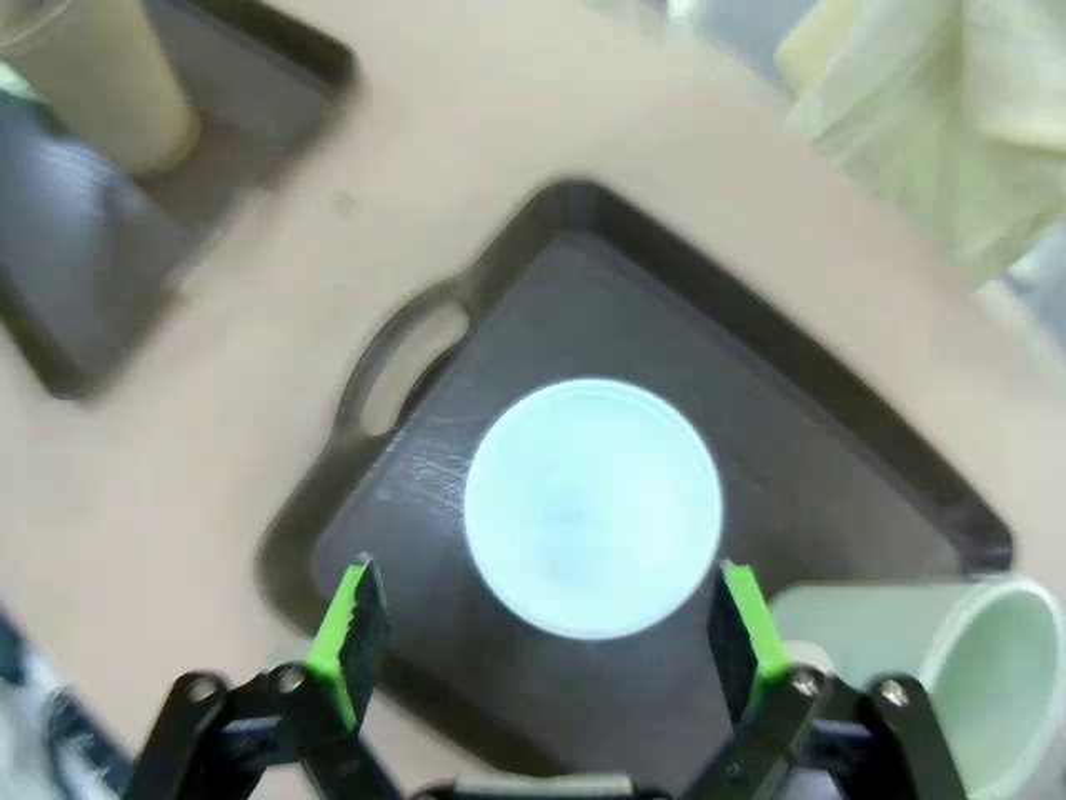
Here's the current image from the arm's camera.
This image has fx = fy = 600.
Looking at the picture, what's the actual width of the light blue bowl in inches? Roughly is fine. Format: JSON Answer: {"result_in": 5}
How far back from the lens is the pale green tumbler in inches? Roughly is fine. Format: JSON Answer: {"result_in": 8}
